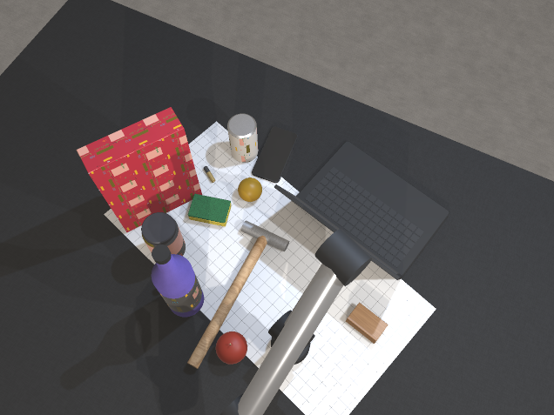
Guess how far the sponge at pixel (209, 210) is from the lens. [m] 1.29
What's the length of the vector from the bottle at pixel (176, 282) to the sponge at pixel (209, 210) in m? 0.29
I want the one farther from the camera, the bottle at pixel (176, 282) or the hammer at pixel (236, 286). hammer
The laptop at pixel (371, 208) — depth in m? 1.30
